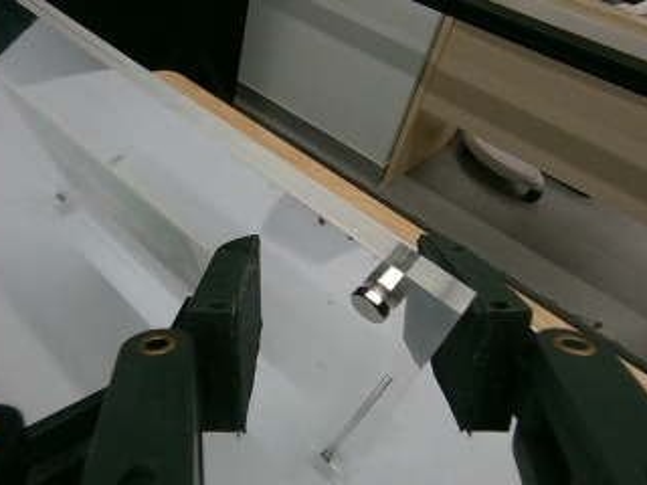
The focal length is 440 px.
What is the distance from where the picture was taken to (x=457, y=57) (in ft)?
4.29

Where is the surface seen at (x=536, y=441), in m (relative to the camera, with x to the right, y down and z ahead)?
(0.033, 0.031, 0.070)

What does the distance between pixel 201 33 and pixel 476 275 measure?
1379 millimetres

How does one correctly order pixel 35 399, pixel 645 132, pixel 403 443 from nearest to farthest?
pixel 35 399, pixel 403 443, pixel 645 132

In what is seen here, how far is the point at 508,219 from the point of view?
165.3 centimetres

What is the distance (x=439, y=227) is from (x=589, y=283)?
0.51m

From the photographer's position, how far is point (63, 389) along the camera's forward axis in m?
0.27

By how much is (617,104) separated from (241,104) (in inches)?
53.35

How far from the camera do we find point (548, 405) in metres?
0.06

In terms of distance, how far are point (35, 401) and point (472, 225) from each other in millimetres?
1501

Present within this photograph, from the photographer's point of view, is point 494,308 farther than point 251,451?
No

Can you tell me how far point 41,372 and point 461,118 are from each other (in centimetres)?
135.1

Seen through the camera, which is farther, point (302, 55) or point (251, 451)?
point (302, 55)

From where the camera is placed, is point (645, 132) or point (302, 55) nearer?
point (645, 132)

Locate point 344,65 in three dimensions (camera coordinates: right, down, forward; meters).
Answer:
(0.071, -0.604, 1.501)

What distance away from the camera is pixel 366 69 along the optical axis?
4.787ft

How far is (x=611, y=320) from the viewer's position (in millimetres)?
1374

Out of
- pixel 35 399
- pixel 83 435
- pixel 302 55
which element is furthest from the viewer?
pixel 302 55

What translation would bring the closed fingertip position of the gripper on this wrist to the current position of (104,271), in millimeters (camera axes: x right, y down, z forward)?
(-176, 17, 225)

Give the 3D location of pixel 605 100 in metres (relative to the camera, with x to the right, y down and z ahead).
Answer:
(0.709, -0.359, 1.134)

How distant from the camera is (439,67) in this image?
4.441 feet

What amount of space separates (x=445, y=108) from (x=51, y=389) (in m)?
1.36

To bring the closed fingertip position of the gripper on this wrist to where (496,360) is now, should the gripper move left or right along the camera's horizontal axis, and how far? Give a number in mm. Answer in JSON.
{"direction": "right", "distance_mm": 26}

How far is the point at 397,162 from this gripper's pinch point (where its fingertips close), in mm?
1517

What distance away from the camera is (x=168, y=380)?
0.06 meters

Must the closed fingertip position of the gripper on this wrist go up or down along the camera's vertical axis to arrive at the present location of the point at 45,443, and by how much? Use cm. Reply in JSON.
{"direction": "down", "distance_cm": 2.1}

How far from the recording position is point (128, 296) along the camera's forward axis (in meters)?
0.33
